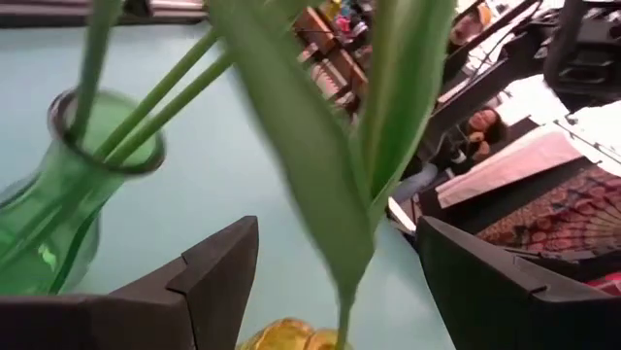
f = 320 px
In the camera's view, would moving the gripper a little to the right bring it sideways nearer to the green vase at (52, 202)?
1. yes
2. no
-> 2
A laser rangefinder at the camera fires one pulse that strikes both the yellow vase at (289, 334) and the green vase at (52, 202). Does the reflection off the yellow vase at (289, 334) come back earlier?
1. yes
2. no
-> 2
If you subtract the horizontal image position of the green vase at (52, 202) from that of the yellow vase at (289, 334), measured from the left edge, is the result positive?
1. yes
2. no
-> 1
In the OpenGL convention, where the camera looks down the negative z axis, which object has the more negative z value, the green vase at (52, 202) or the yellow vase at (289, 334)?
1. the yellow vase
2. the green vase
-> 1
If y increases upward from the bottom of the image, is the y of the green vase at (52, 202) minus the y of the yellow vase at (289, 334) positive or negative?
1. negative
2. positive
-> 2
